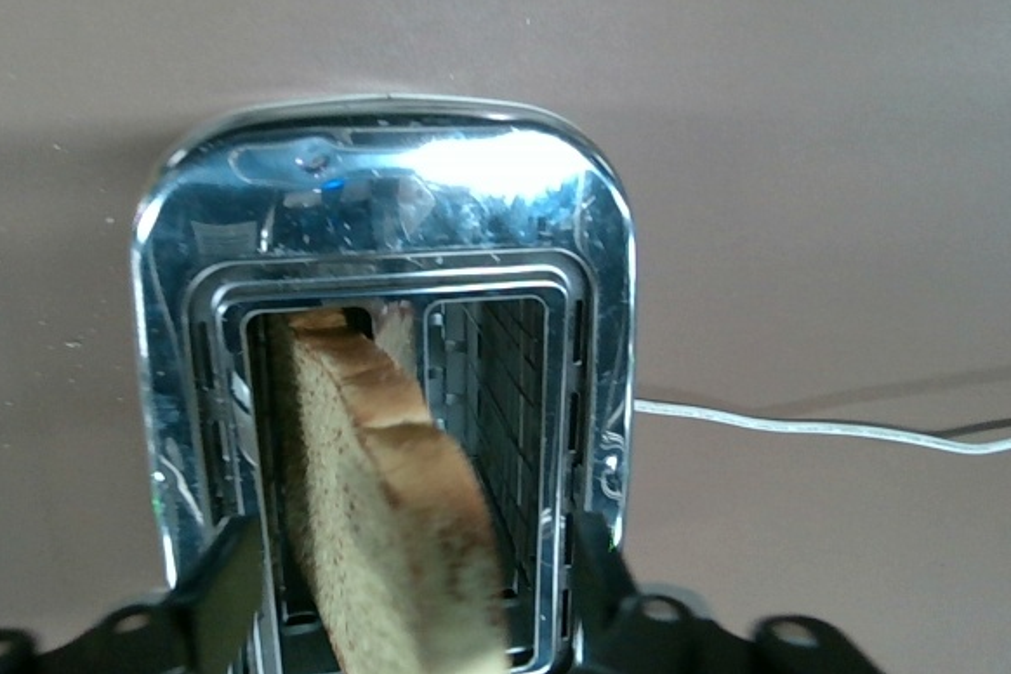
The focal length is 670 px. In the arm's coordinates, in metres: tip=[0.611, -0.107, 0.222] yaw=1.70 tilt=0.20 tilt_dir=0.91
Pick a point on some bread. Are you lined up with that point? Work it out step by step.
Bread: at (391, 532)
Going straight down, the gripper lands at: (414, 535)
Offset right in the image: about -0.007 m
Offset up in the image: about 0.017 m
Image right, in the arm's axes = (cos(yaw), sin(yaw)) = (cos(1.70), sin(1.70)) = (-0.129, 0.992)
Image up, in the arm's axes = (-sin(yaw), cos(yaw)) = (-0.992, -0.129)
Move = offset right * image right + offset up * image up = -0.007 * (-0.129, 0.992) + 0.017 * (-0.992, -0.129) = (-0.016, -0.009) m
Goal = tip + move = (0.611, -0.107) + (-0.016, -0.009) = (0.595, -0.116) m
Length of the move = sqrt((-0.016)^2 + (-0.009)^2) = 0.018 m
Lined up (within 0.02 m)? 0.018 < 0.02, so yes
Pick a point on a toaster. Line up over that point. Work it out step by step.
Toaster: at (468, 219)
Going straight down, the gripper lands at: (414, 535)
Offset right in the image: about 0.020 m
Offset up in the image: about 0.070 m
Image right, in the arm's axes = (cos(yaw), sin(yaw)) = (cos(1.70), sin(1.70)) = (-0.129, 0.992)
Image up, in the arm's axes = (-sin(yaw), cos(yaw)) = (-0.992, -0.129)
Move = offset right * image right + offset up * image up = 0.020 * (-0.129, 0.992) + 0.070 * (-0.992, -0.129) = (-0.072, 0.011) m
Goal = tip + move = (0.611, -0.107) + (-0.072, 0.011) = (0.539, -0.096) m
Length of the move = sqrt((-0.072)^2 + 0.011^2) = 0.073 m
Lined up before moving (within 0.02 m)? 0.073 >= 0.02, so no
